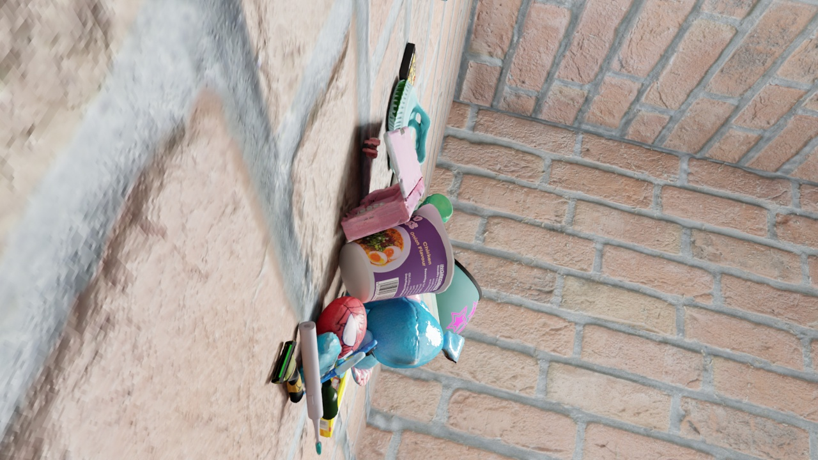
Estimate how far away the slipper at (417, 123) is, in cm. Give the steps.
Opposite edges: (400, 79), (420, 163)
Real span across the view ≈ 15.3 cm
Apparent span = √((420 − 400)² + (163 − 79)²) = 86 px
Focal length ≈ 590 px
Distance = focal length × real span ÷ apparent span = 590 × 15.3 ÷ 86 = 105.0 cm
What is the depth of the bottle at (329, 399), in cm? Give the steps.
Opposite edges: (329, 379), (330, 419)
Real span across the view ≈ 6.3 cm
Apparent span = √((330 − 329)² + (419 − 379)²) = 40 px
Distance = focal length × real span ÷ apparent span = 590 × 6.3 ÷ 40 = 92.9 cm
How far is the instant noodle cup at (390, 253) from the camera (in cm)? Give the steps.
Opposite edges: (342, 283), (451, 244)
Real span across the view ≈ 15.8 cm
Apparent span = √((451 − 342)² + (283 − 244)²) = 116 px
Distance = focal length × real span ÷ apparent span = 590 × 15.8 ÷ 116 = 80.4 cm
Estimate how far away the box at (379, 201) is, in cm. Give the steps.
Opposite edges: (407, 127), (349, 242)
Real span across the view ≈ 18.0 cm
Apparent span = √((407 − 349)² + (242 − 127)²) = 129 px
Distance = focal length × real span ÷ apparent span = 590 × 18.0 ÷ 129 = 82.3 cm
